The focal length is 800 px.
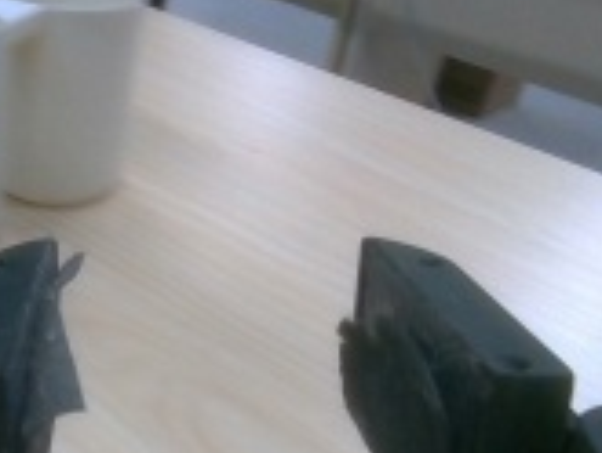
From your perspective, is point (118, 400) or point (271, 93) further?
point (271, 93)

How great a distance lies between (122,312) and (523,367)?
0.827ft

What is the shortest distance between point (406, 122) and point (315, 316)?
242 mm

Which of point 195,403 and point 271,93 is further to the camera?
point 271,93

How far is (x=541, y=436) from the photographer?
0.08m

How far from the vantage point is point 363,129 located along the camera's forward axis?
0.52 meters

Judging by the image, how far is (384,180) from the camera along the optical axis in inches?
18.36

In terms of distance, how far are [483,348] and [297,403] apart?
219 millimetres

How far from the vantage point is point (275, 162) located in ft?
1.49

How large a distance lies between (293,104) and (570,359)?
0.25 metres

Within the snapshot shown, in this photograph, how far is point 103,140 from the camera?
0.36 metres

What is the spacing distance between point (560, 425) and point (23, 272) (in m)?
0.06

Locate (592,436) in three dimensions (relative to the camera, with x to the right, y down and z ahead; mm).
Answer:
(24, 18, 73)

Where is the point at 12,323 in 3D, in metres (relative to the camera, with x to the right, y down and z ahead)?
(-0.029, 0.010, 0.077)

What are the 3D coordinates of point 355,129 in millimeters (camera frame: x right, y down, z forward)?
(31, -61, 520)

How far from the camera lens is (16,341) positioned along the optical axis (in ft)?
0.24

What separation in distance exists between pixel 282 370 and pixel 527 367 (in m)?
0.23

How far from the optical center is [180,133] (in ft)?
1.52

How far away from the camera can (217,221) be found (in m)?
0.39

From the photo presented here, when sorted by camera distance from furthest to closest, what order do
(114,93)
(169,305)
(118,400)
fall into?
(114,93) → (169,305) → (118,400)

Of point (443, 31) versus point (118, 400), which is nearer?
point (118, 400)

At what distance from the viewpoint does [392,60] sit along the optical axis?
1889mm

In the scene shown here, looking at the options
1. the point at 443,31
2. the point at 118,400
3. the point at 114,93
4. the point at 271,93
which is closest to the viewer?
the point at 118,400
